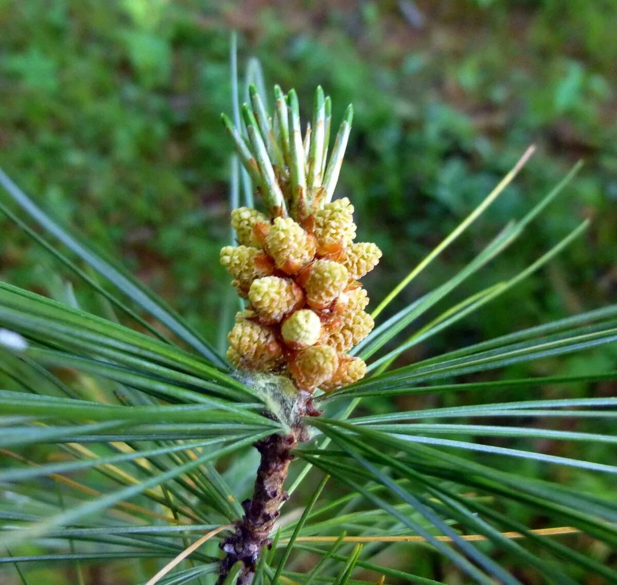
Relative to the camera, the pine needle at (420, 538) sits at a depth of 18.8 centimeters.
